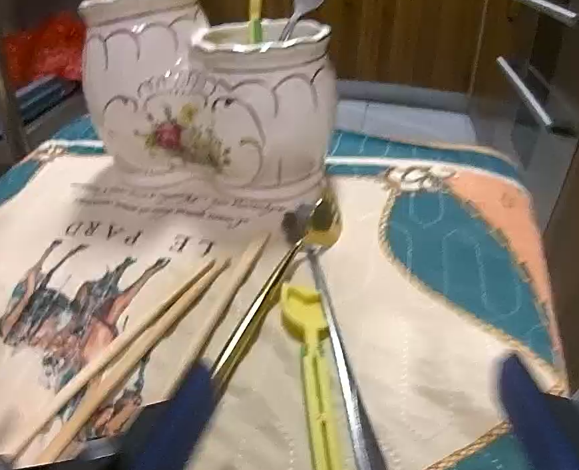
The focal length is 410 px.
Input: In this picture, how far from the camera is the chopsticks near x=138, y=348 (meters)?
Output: About 0.170 meters
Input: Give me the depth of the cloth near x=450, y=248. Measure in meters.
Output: About 0.210 meters
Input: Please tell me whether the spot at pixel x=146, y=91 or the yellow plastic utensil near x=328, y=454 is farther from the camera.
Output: The spot at pixel x=146, y=91
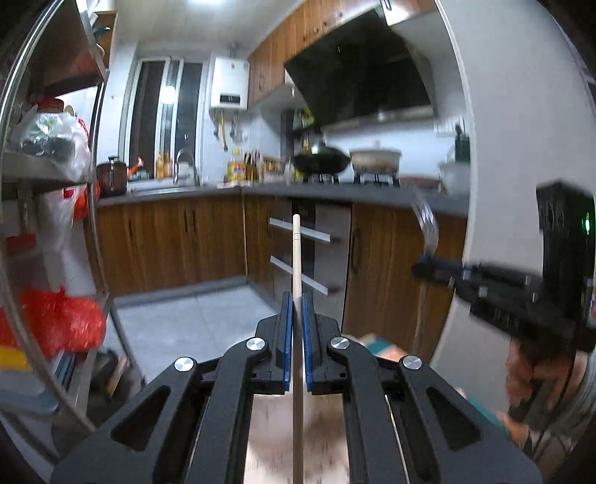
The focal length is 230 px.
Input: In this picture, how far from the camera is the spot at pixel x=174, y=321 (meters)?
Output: About 1.242 meters
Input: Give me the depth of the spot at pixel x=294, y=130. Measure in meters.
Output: About 1.762 meters
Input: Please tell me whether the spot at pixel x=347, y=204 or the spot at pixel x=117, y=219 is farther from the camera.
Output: The spot at pixel x=117, y=219
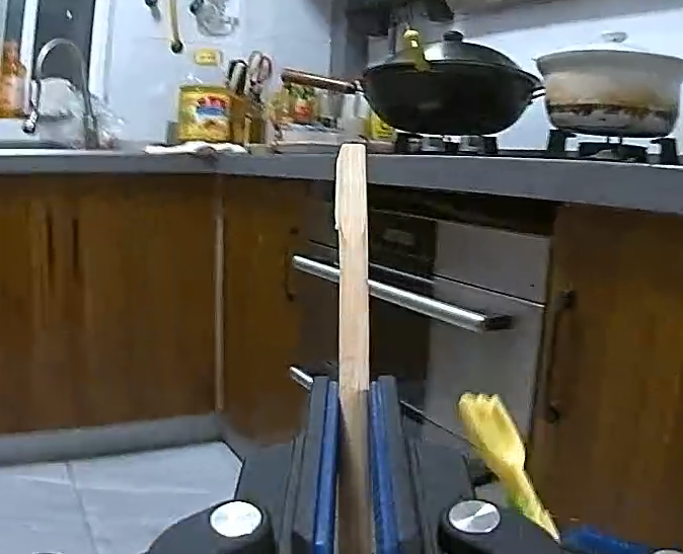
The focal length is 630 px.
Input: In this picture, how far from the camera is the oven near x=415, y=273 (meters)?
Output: About 0.876 meters
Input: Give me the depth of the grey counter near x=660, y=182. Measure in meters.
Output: About 0.503 meters
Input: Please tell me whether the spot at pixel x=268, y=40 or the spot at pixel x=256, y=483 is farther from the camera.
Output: The spot at pixel x=268, y=40
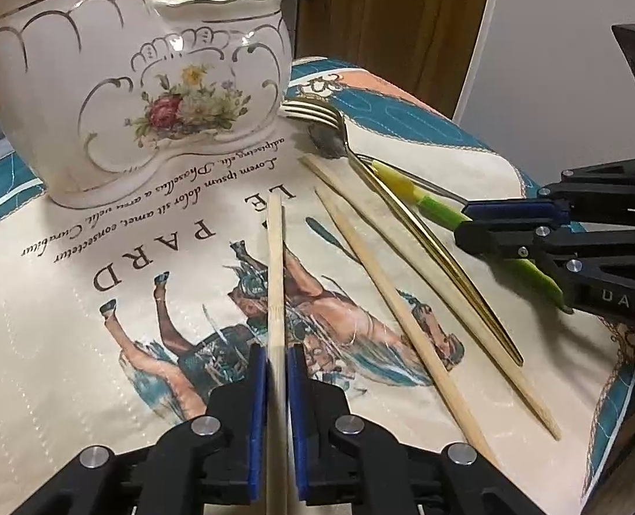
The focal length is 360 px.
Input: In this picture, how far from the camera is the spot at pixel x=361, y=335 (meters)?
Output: About 0.139 meters
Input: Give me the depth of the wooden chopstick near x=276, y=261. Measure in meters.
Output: About 0.155 meters
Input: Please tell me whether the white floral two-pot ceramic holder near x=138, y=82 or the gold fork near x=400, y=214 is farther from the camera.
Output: The gold fork
